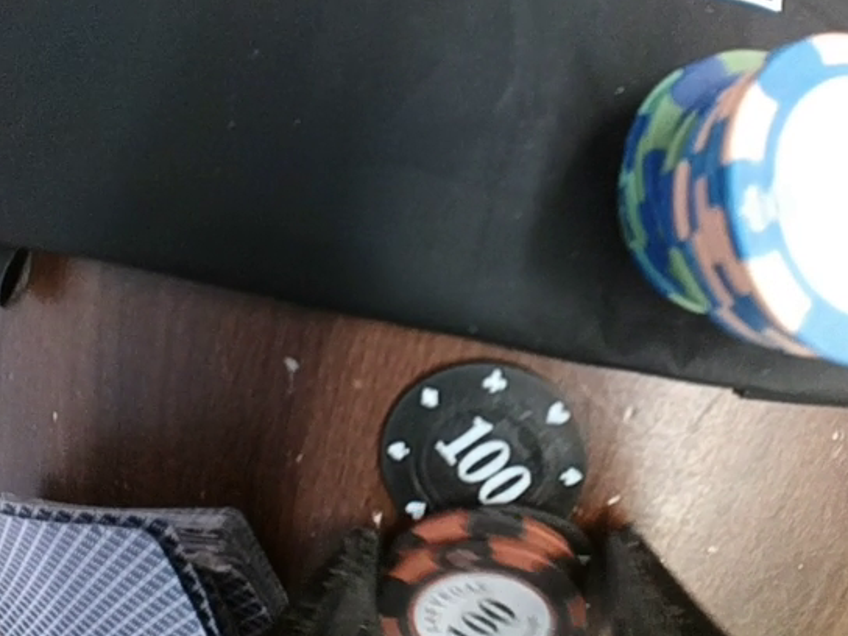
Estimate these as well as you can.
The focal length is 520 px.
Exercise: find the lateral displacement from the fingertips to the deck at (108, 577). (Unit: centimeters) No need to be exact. 7 left
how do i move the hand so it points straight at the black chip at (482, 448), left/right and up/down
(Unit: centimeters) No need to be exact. 0 left; 2 up
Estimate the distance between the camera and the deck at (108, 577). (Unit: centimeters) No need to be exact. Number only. 7
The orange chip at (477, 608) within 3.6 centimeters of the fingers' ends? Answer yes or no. Yes.
